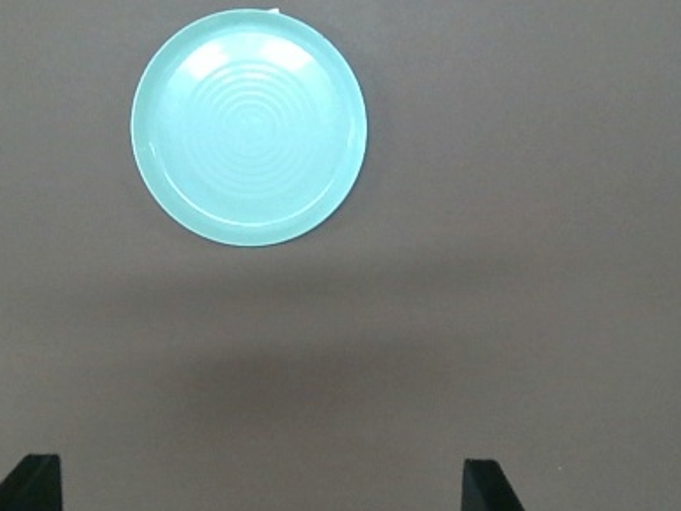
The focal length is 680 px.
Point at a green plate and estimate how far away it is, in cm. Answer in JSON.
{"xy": [248, 127], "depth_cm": 54.1}
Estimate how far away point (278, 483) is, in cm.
58.3
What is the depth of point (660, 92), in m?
0.545
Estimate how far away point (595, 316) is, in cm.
56.8
